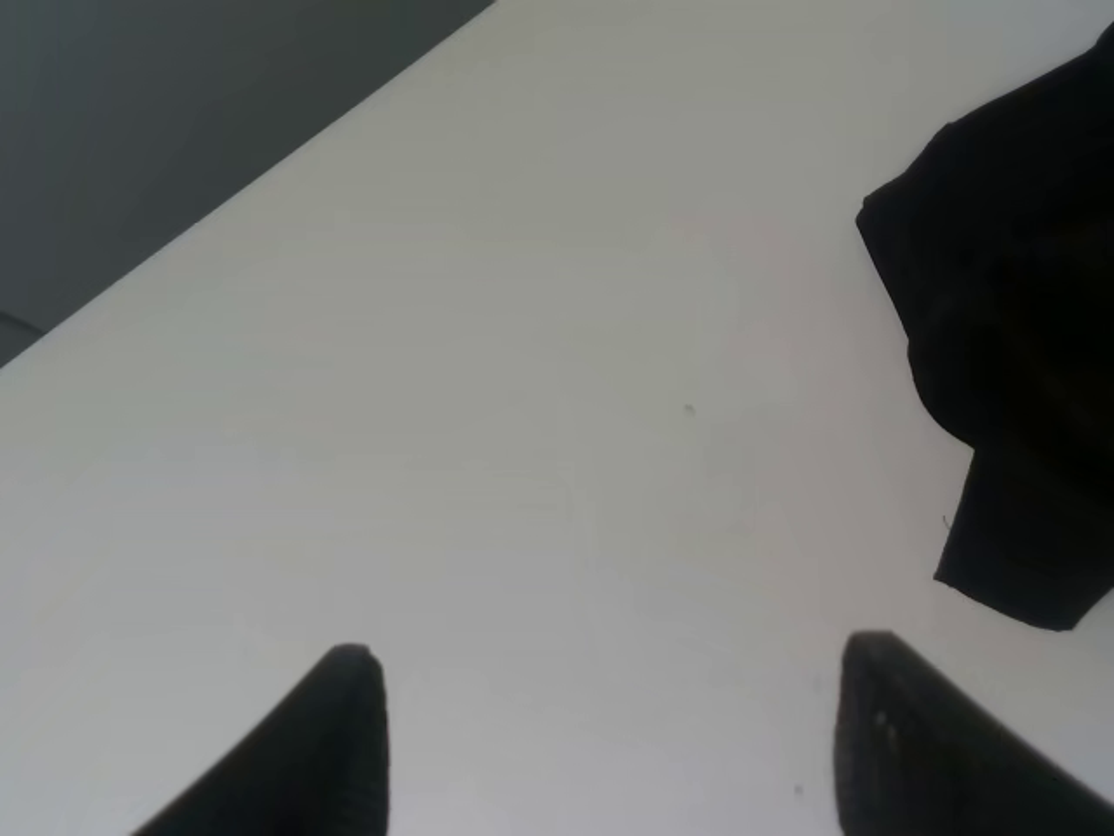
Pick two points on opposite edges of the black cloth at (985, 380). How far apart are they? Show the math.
Physical size ≈ 16.7 cm
Edge pixels: (985, 107), (985, 603)
Apparent size = 603 − 107 = 496 px
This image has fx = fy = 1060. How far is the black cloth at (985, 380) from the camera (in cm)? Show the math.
Distance = focal length × physical size ÷ apparent size = 1060 × 16.7 ÷ 496 = 35.7 cm
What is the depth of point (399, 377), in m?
0.40
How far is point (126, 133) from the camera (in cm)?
51.5
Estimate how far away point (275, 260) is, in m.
0.42
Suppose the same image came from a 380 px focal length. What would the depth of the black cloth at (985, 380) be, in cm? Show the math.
Distance = focal length × physical size ÷ apparent size = 380 × 16.7 ÷ 496 = 12.8 cm
